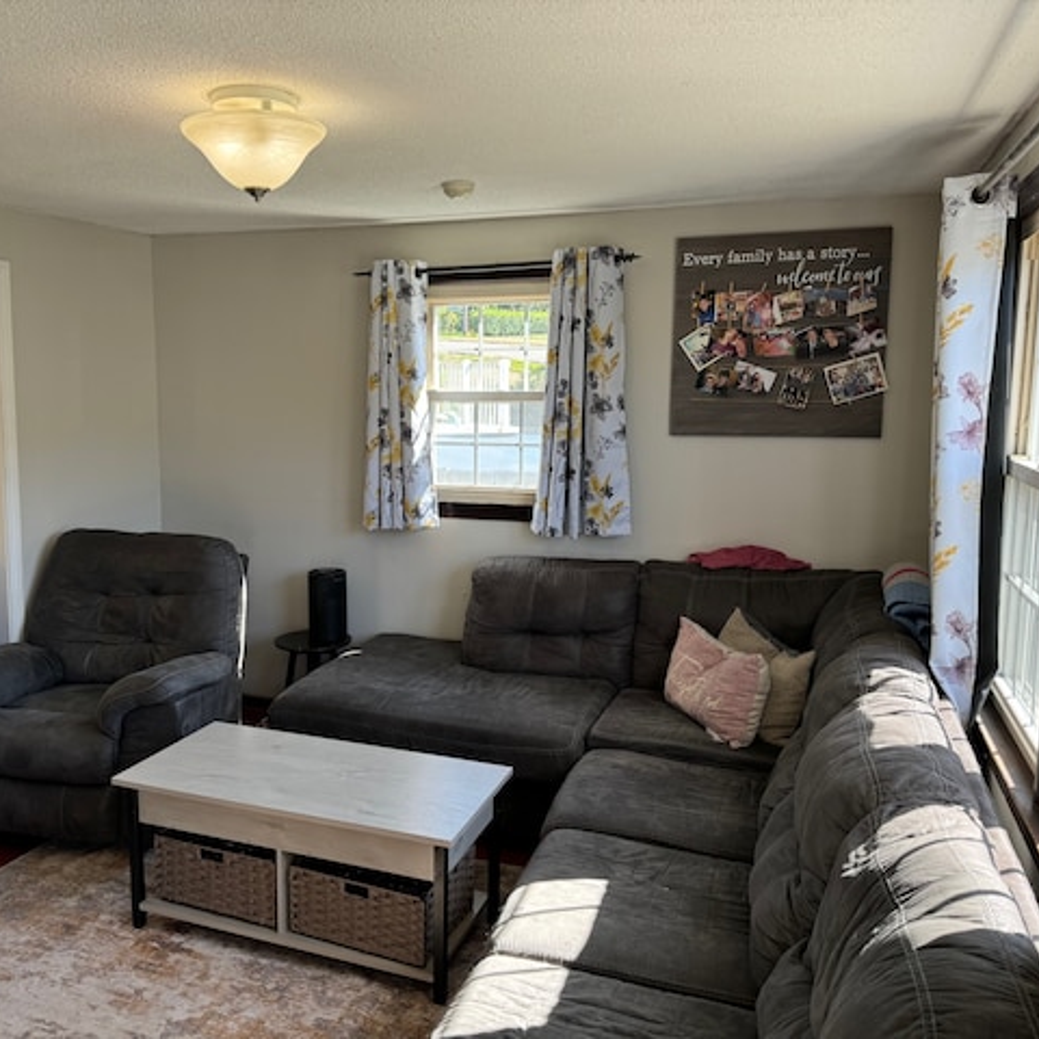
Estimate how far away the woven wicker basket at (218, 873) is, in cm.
276.4
